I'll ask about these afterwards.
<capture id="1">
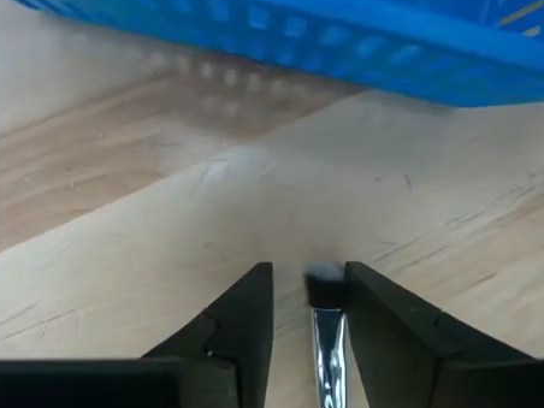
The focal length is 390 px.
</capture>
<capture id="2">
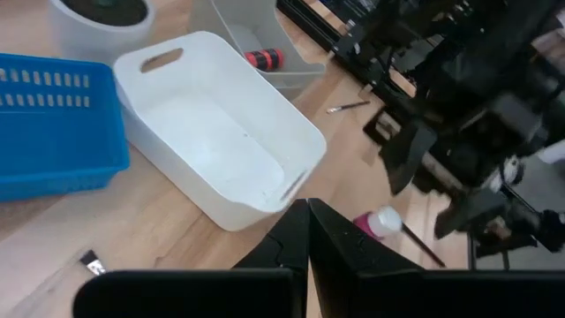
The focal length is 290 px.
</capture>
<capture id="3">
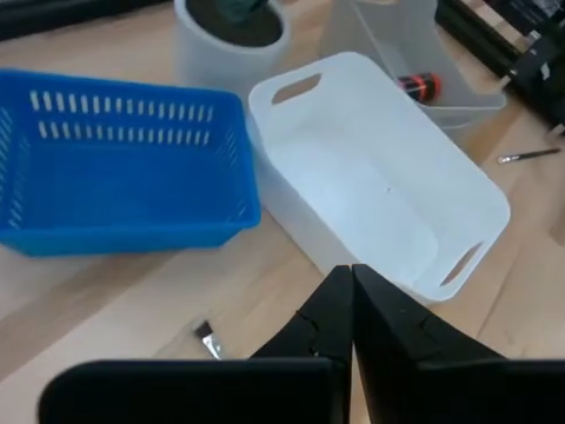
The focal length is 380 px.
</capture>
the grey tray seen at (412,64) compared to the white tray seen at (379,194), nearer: the white tray
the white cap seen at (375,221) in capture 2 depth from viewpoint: 29.1 cm
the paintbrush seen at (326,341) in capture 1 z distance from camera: 10.9 cm
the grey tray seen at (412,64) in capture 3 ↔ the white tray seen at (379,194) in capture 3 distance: 22.2 cm
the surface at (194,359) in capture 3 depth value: 25.1 cm
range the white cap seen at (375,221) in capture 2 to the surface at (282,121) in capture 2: 15.5 cm
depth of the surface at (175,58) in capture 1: 10.8 cm
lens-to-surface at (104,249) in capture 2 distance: 24.0 cm
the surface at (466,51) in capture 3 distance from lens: 56.0 cm
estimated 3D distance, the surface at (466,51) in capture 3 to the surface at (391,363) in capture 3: 62.4 cm
